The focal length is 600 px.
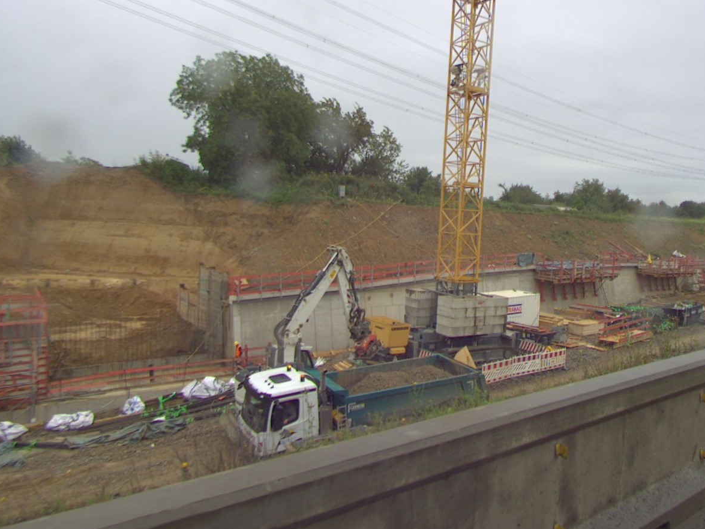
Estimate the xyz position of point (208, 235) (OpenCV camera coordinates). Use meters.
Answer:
(-12.76, -2.56, 53.97)

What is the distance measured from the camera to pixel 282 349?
23339 mm

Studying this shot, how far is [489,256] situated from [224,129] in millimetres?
27997

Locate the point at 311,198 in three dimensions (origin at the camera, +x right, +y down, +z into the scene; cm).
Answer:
(-364, -579, 5440)

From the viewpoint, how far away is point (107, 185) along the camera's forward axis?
2272 inches

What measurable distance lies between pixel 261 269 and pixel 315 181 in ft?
57.8

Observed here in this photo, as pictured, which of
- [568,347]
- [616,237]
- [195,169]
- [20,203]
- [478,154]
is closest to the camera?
[478,154]

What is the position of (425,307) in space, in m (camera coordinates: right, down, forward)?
(4.08, 2.26, 32.86)

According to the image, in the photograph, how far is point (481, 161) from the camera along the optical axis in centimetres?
3189

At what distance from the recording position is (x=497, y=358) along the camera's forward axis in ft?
105

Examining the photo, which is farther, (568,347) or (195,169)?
(195,169)

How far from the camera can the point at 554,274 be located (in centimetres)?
5218

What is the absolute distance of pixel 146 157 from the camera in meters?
59.5

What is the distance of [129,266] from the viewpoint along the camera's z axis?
169ft

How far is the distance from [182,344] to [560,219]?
50263 millimetres

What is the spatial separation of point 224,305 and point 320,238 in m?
12.7

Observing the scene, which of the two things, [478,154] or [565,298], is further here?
[565,298]

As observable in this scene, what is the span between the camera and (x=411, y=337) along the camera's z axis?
30.6 m

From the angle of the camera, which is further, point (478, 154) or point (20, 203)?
point (20, 203)

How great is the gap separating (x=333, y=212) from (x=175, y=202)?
15.8 metres

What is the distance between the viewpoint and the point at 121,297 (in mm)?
47350

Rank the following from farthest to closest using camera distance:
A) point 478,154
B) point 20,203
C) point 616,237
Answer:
point 616,237 > point 20,203 > point 478,154

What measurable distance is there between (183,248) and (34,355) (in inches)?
901
